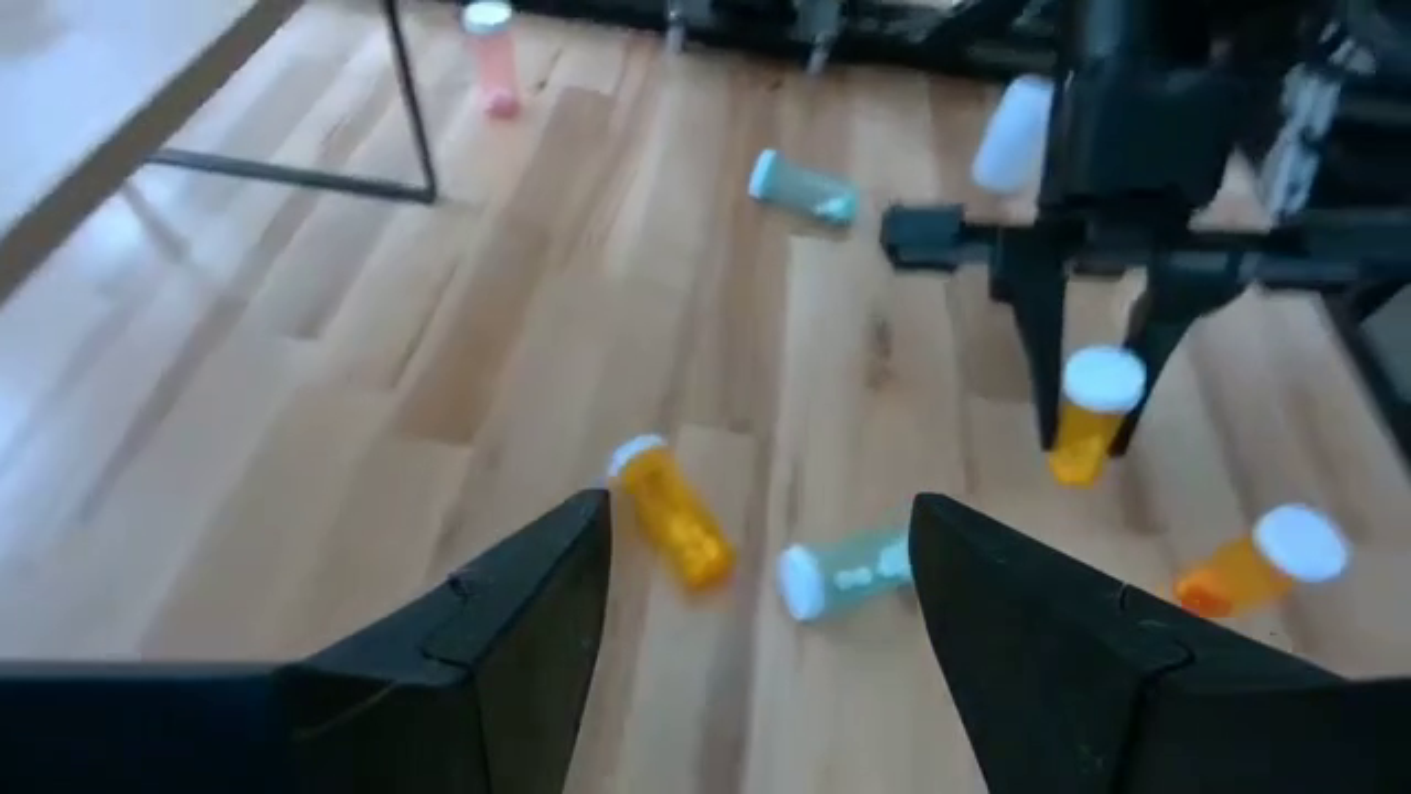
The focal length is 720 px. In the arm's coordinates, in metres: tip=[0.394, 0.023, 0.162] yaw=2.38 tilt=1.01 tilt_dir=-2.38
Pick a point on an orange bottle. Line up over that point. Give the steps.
Orange bottle: pixel (671, 519)
Where the gripper would land: (703, 770)
Error right in the image ≈ -0.014 m
Error up in the image ≈ 0.089 m
Image right, in the arm's axes = (cos(yaw), sin(yaw)) = (cos(2.38), sin(2.38)) = (-0.724, 0.690)
Image up, in the arm's axes = (-sin(yaw), cos(yaw)) = (-0.690, -0.724)
Move = error right · image right + error up · image up = -0.014 · (-0.724, 0.690) + 0.089 · (-0.690, -0.724) = (-0.051, -0.074) m
Target = tip + move = (0.394, 0.023) + (-0.051, -0.074) = (0.343, -0.051) m
Distance to move = √((-0.051)² + (-0.074)²) = 0.090 m
Lined up before moving (within 0.02 m)? 0.090 ≥ 0.02, so no
